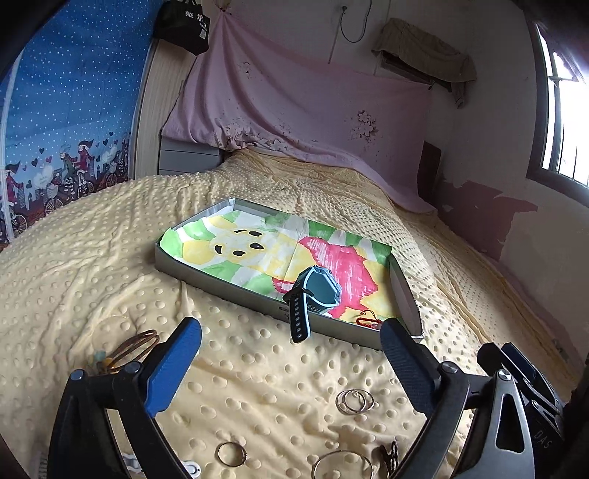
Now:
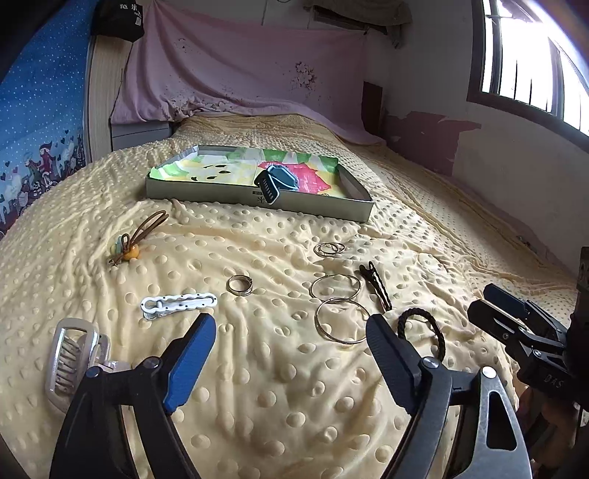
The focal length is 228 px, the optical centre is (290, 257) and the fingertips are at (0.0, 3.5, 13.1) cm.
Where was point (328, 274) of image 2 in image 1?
[341, 448]
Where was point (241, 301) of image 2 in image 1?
[228, 475]
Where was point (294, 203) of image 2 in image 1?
[328, 330]
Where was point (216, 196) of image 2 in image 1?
[234, 298]
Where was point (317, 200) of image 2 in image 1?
[355, 330]
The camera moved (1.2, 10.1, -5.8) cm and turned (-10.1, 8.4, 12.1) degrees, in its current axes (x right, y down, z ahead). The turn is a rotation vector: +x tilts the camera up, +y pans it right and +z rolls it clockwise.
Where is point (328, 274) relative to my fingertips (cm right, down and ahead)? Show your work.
Same point in image 1: (341, 448)
Lens distortion: too large to triangulate
Depth: about 21.7 cm
Right of the camera = (x - centre x) * depth / focal length = (328 - 290) * 21.7 / 228 = 3.6 cm
Down from the camera = (y - centre y) * depth / focal length = (274 - 257) * 21.7 / 228 = 1.6 cm
From the fingertips = (right, down, depth) - fingertips = (3.6, 1.6, 21.7) - (0.0, 3.5, 13.1) = (3.6, -1.9, 8.6) cm
Is that point where the fingertips would close? no
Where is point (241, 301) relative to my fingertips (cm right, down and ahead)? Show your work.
Same point in image 1: (228, 475)
Lens distortion: too large to triangulate
Depth: about 17.0 cm
Right of the camera: about -3.8 cm
Down from the camera: about 3.4 cm
From the fingertips = (right, down, depth) - fingertips = (-3.8, 3.4, 17.0) - (0.0, 3.5, 13.1) = (-3.8, -0.1, 3.9) cm
Is that point where the fingertips would close? no
